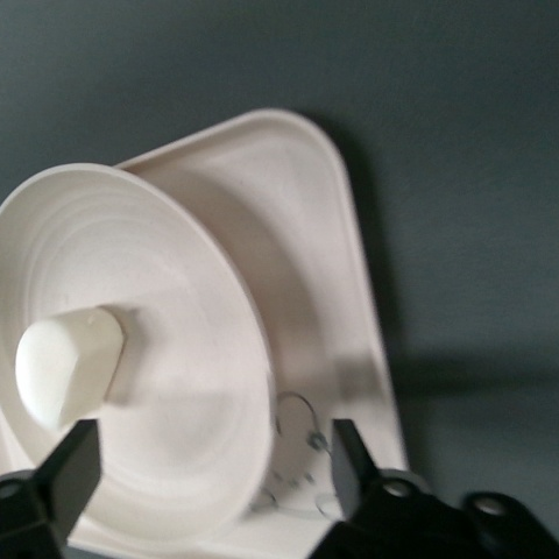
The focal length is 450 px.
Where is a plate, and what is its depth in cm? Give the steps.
Pixel: (84, 235)
Edge pixels: (36, 175), (214, 531)
Span in the image = sqrt((214 - 36)**2 + (531 - 175)**2) = 398 px
Physical span ~ 20.7 cm
Distance from the camera = focal length * physical span / span in the image = 450 * 20.7 / 398 = 23.4 cm
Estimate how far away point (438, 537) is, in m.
0.099
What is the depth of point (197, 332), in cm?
22.7
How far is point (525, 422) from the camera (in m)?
0.166
